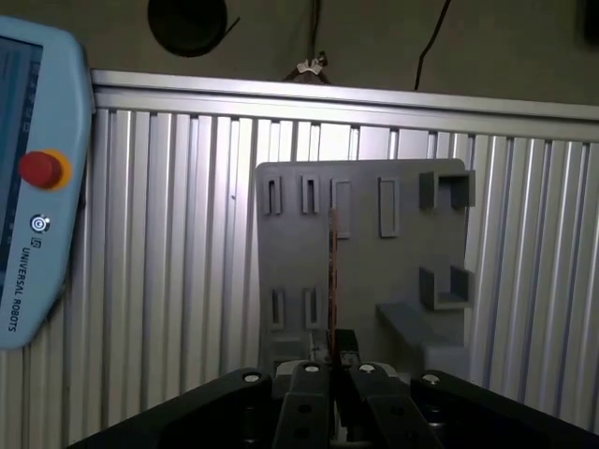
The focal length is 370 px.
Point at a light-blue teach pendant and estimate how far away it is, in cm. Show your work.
Position in the image: (33, 187)
Edge pixels: (46, 26), (46, 315)
Size in the image = 315 − 26 = 289 px
Actual size ≈ 25.7 cm
Depth = focal length × actual size / size in the image = 370 × 25.7 / 289 = 32.9 cm
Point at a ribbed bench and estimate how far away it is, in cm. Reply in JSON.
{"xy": [169, 235], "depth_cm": 36.6}
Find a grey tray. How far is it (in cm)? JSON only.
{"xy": [291, 263], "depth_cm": 36.3}
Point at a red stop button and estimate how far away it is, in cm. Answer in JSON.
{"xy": [40, 168], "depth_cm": 30.8}
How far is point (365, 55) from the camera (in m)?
1.14
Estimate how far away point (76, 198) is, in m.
0.34
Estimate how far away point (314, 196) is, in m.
0.34
